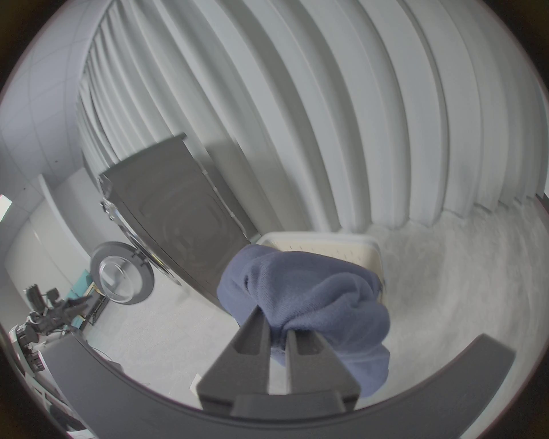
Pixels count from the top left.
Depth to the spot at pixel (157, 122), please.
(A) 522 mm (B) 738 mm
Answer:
B
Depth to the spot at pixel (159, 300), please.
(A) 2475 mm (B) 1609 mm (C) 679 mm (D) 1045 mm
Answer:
D
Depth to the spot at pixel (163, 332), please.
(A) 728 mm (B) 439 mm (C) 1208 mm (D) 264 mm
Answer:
A
